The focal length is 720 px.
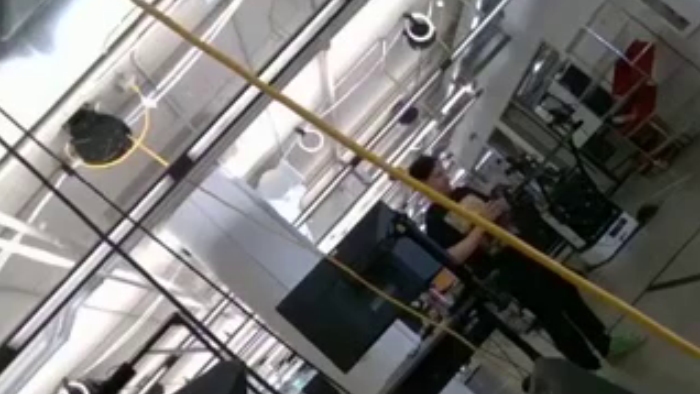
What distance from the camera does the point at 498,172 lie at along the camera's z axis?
530.3 centimetres

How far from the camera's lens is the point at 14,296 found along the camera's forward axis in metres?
3.829

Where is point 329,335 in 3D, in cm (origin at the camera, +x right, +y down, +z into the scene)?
(-7.9, 51.4, 259.6)

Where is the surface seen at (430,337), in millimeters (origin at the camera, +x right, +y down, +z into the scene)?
(288, 512, 2560)

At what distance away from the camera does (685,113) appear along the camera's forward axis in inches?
200.01

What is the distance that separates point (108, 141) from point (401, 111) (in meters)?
2.447

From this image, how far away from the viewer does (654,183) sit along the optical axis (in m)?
5.434

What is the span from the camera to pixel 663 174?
17.826ft

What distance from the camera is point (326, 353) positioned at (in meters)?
2.582

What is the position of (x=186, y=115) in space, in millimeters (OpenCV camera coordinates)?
(-956, -464, 4164)

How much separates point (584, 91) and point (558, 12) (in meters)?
0.593

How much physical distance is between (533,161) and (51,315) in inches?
135.24

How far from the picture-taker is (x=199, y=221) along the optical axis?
4064mm

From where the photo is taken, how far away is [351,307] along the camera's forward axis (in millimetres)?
2614

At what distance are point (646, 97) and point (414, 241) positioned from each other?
3.207 metres

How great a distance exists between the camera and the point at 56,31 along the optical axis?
249.1cm

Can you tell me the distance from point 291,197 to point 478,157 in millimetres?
1562

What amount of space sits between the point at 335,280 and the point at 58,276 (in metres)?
2.064
